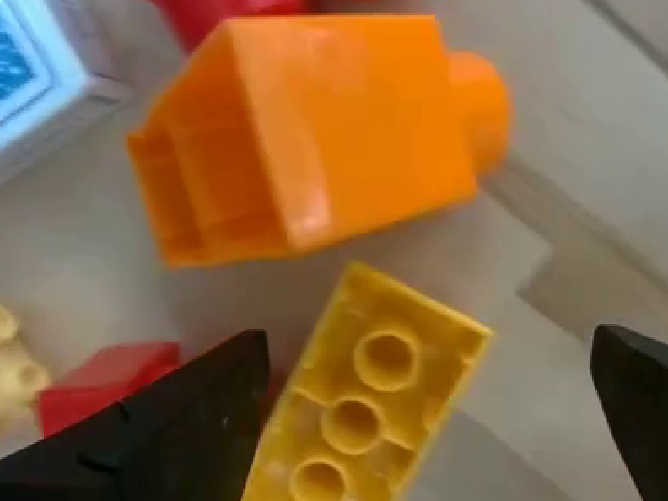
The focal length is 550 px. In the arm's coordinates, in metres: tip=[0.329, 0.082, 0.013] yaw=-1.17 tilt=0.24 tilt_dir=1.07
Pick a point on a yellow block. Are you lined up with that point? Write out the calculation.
Yellow block: pixel (360, 412)
Spot straight below the gripper: (445, 355)
Offset right in the picture ~ -0.017 m
Offset up in the picture ~ -0.014 m
Picture right, in the arm's axes = (cos(yaw), sin(yaw)) = (cos(-1.17), sin(-1.17)) = (0.390, -0.921)
Picture up, in the arm's axes = (-sin(yaw), cos(yaw)) = (0.921, 0.390)
Move = offset right * picture right + offset up * picture up = -0.017 * (0.390, -0.921) + (-0.014) * (0.921, 0.390) = (-0.020, 0.010) m
Goal = tip + move = (0.329, 0.082) + (-0.020, 0.010) = (0.309, 0.092) m
Distance to move = sqrt((-0.020)**2 + 0.010**2) = 0.022 m
Lined up (within 0.02 m)? 0.022 >= 0.02, so no
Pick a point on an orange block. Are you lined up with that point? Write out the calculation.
Orange block: pixel (311, 134)
Spot straight below the gripper: (445, 355)
Offset right in the picture ~ -0.017 m
Offset up in the picture ~ 0.042 m
Picture right, in the arm's axes = (cos(yaw), sin(yaw)) = (cos(-1.17), sin(-1.17)) = (0.390, -0.921)
Picture up, in the arm's axes = (-sin(yaw), cos(yaw)) = (0.921, 0.390)
Move = offset right * picture right + offset up * picture up = -0.017 * (0.390, -0.921) + 0.042 * (0.921, 0.390) = (0.032, 0.032) m
Goal = tip + move = (0.329, 0.082) + (0.032, 0.032) = (0.361, 0.114) m
Distance to move = sqrt(0.032**2 + 0.032**2) = 0.045 m
Lined up (within 0.02 m)? 0.045 >= 0.02, so no
